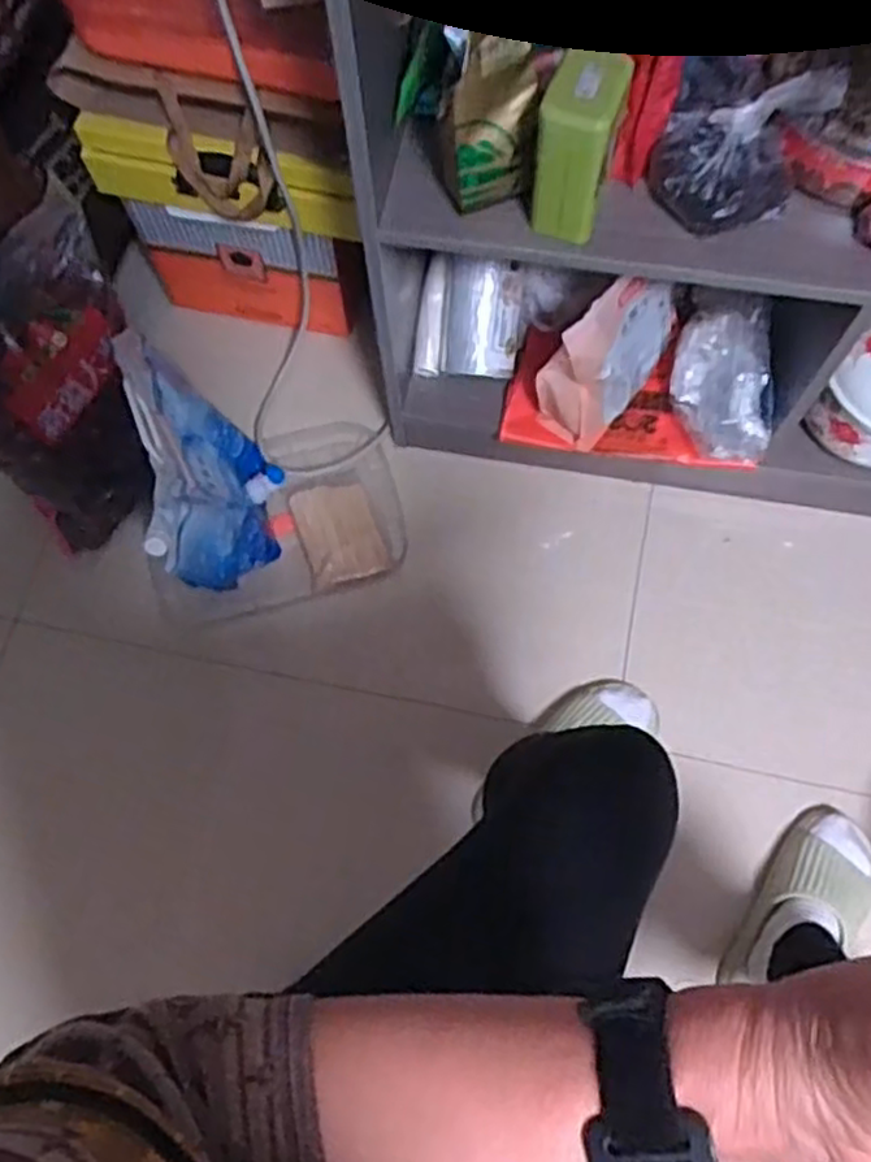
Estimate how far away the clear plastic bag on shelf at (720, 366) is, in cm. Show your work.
Edges: (730, 291), (715, 459)
Real span ≈ 19.9 cm
Span in pixels = √((730 − 715)² + (459 − 291)²) = 169 px
Focal length ≈ 860 px
Distance = focal length × real span / span in pixels = 860 × 19.9 / 169 = 101.3 cm
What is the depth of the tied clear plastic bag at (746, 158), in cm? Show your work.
Edges: (651, 196), (845, 68)
Real span ≈ 20.1 cm
Span in pixels = √((845 − 651)² + (196 − 68)²) = 232 px
Distance = focal length × real span / span in pixels = 860 × 20.1 / 232 = 74.5 cm
